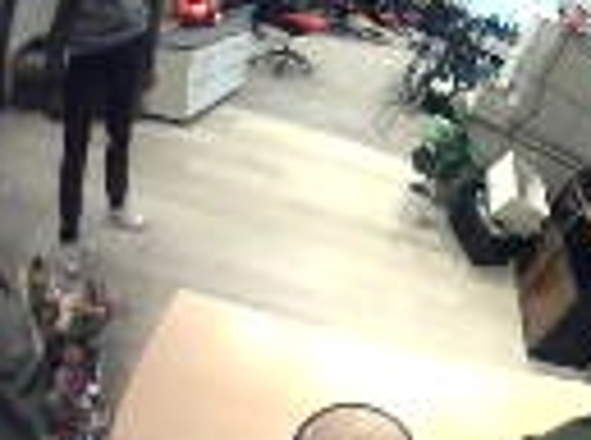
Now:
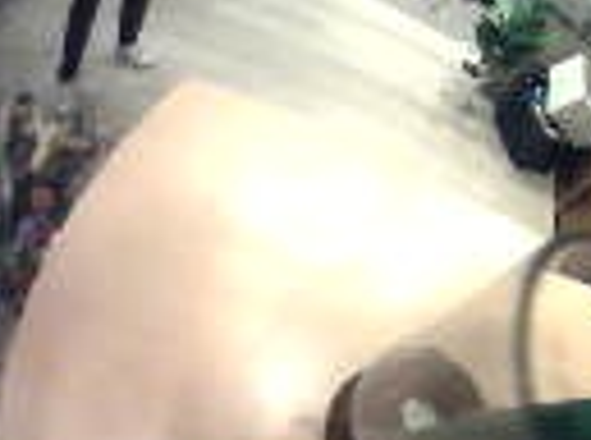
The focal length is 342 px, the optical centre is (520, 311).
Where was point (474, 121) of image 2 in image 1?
[431, 232]
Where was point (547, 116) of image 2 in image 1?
[491, 217]
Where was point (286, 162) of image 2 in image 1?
[255, 348]
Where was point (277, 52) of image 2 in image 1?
[250, 205]
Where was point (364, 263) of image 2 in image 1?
[310, 406]
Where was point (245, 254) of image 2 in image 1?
[239, 411]
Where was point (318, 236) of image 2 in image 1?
[281, 393]
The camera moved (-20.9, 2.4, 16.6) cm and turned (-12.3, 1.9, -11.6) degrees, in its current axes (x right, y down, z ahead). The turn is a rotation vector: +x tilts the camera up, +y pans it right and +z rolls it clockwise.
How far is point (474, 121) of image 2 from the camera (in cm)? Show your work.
In image 1: (431, 232)
Lens distortion: too large to triangulate
Estimated depth ≈ 172.6 cm
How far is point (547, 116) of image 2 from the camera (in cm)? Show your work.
In image 1: (491, 217)
Lens distortion: too large to triangulate
Estimated depth ≈ 161.6 cm
